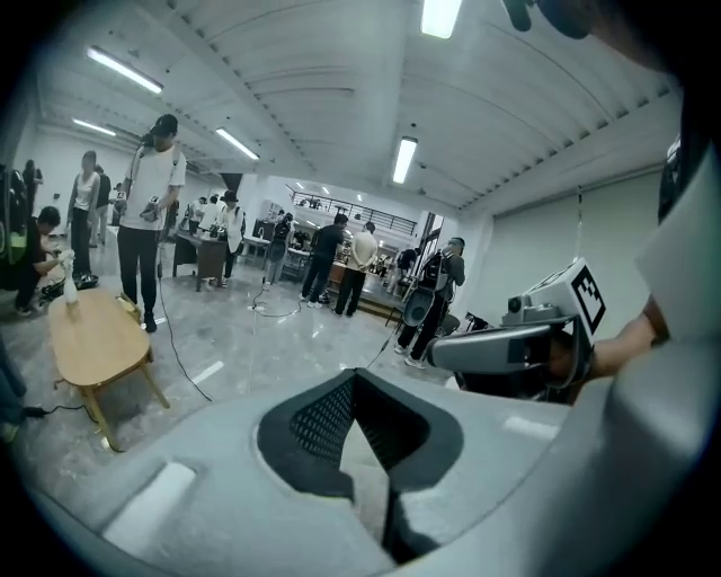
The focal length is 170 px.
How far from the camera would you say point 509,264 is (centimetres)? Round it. Somewhere near 203 cm.
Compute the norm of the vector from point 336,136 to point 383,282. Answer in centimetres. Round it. Best guess: 431 cm.
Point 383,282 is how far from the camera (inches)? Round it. It's 224 in away.
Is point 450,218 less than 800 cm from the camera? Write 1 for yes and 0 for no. 1
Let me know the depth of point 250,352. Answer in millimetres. Maybe 1342 mm.
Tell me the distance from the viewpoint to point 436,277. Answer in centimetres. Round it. Roughly 178 cm.
